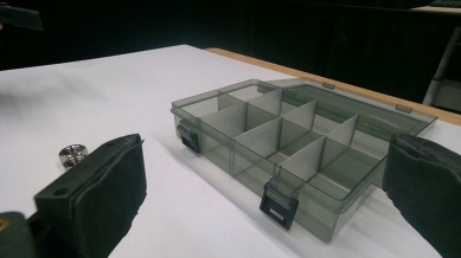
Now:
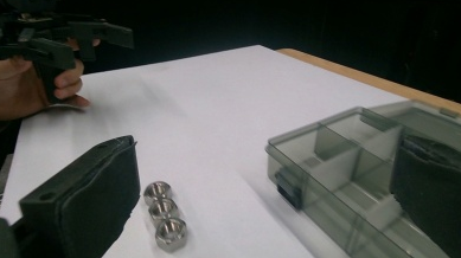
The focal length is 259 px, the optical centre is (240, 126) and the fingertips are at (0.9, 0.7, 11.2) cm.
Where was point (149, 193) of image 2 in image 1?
[65, 153]
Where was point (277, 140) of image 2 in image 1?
[182, 102]
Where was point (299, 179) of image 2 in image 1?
[194, 126]
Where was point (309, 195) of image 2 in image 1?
[206, 140]
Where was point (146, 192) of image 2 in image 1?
[61, 152]
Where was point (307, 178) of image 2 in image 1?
[199, 123]
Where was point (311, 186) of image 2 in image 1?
[204, 130]
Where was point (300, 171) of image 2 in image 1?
[194, 119]
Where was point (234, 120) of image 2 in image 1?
[153, 100]
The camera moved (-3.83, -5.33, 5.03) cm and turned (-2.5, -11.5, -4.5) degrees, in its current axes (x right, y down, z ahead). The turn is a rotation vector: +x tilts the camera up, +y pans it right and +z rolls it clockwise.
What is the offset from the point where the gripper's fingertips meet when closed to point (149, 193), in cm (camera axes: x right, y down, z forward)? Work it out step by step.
In image 1: (65, 153)
Lens distortion: small
Without the rotation = (65, 153) rotated by (2.5, 11.5, 4.5) degrees = (132, 129)
Disparity in y = 129 - 193 = -64 px
Pixels from centre = 129 - 126 = 3 px
Depth = (focal length * move down - pixels from centre * move ahead) / disparity = (259 * (-5.33) - 3 * 5.03) / (-64) = (-1380.47 - 15.09) / (-64) = -1395.56 / (-64) = 21.8 cm
Right of the camera = (x - centre x) * depth / focal length = (149 - 240) * 21.8 / 259 = -7.7 cm
Down from the camera = (y - centre y) * depth / focal length = (193 - 126) * 21.8 / 259 = 5.6 cm
Offset = (right, down, depth) - fingertips = (-7.7, 5.6, 21.8) - (0.9, 0.7, 11.2) = (-8.6, 4.9, 10.6) cm
Between the fingers? no
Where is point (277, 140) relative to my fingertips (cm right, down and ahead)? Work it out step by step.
In image 1: (182, 102)
Lens distortion: small
Without the rotation = (182, 102) rotated by (2.5, 11.5, 4.5) degrees = (237, 89)
Disparity in y = 89 - 140 = -51 px
Pixels from centre = 89 - 126 = -37 px
Depth = (focal length * move down - pixels from centre * move ahead) / disparity = (259 * (-5.33) - (-37) * 5.03) / (-51) = (-1380.47 - (-186.11)) / (-51) = -1194.36 / (-51) = 23.4 cm
Right of the camera = (x - centre x) * depth / focal length = (277 - 240) * 23.4 / 259 = 3.3 cm
Down from the camera = (y - centre y) * depth / focal length = (140 - 126) * 23.4 / 259 = 1.3 cm
Offset = (right, down, depth) - fingertips = (3.3, 1.3, 23.4) - (0.9, 0.7, 11.2) = (2.4, 0.6, 12.2) cm
Between the fingers? no
